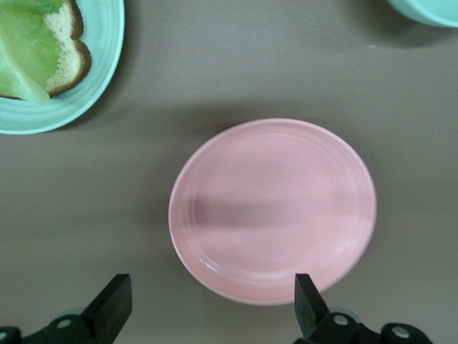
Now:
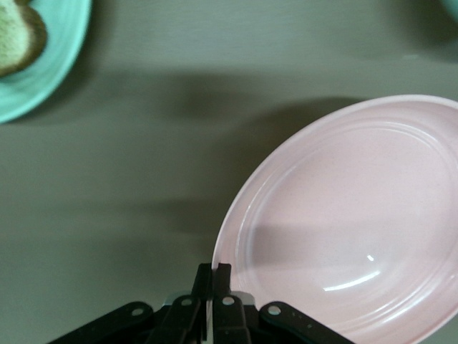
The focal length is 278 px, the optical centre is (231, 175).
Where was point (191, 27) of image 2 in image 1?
[197, 42]
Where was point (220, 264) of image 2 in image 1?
on the gripper
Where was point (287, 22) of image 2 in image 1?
[270, 30]
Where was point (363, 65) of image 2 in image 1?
[335, 57]
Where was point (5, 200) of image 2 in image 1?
[59, 193]
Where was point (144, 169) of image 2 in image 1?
[168, 158]
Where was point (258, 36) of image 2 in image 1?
[249, 43]
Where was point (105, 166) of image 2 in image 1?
[137, 158]
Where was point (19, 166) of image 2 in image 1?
[70, 164]
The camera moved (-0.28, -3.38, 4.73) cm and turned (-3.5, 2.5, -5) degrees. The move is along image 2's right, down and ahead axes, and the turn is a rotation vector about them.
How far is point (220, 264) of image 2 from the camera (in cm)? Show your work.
Match in image 1: it moves with the camera, so can't triangulate
Estimated depth: about 15.7 cm
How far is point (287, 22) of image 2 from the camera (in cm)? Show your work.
Match in image 1: (270, 30)
Lens distortion: small
With the camera's turn undone = (270, 30) rotated by (3.5, -2.5, 5) degrees = (272, 12)
Parallax in x = 272 - 287 = -15 px
Pixels from centre = 272 - 231 = 41 px
Depth = (focal length * move right - pixels from centre * move ahead) / parallax = (278 * (-0.28) - 41 * 4.73) / (-15) = (-77.84 - 193.93) / (-15) = -271.77 / (-15) = 18.1 cm
